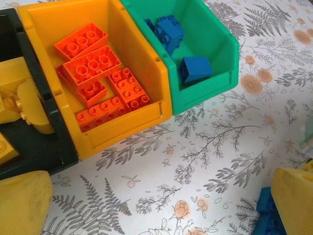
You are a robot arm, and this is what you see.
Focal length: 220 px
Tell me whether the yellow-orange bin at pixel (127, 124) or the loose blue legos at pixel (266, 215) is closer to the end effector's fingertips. closer: the yellow-orange bin
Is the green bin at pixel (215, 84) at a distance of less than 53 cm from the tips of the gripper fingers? Yep
